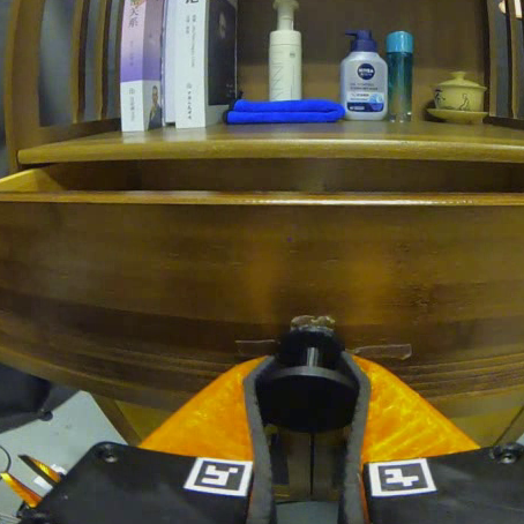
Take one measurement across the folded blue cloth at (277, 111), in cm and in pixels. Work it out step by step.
Actual size ≈ 13.4 cm
Edges: (227, 111), (345, 111)
Apparent size = 345 - 227 = 118 px
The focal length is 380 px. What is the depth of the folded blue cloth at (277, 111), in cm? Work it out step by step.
Depth = focal length * actual size / apparent size = 380 * 13.4 / 118 = 43.2 cm
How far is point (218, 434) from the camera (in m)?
0.085
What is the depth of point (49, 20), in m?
0.625
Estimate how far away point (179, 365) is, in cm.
16.4
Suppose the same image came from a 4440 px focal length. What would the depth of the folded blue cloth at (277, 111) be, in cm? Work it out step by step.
Depth = focal length * actual size / apparent size = 4440 * 13.4 / 118 = 504.2 cm
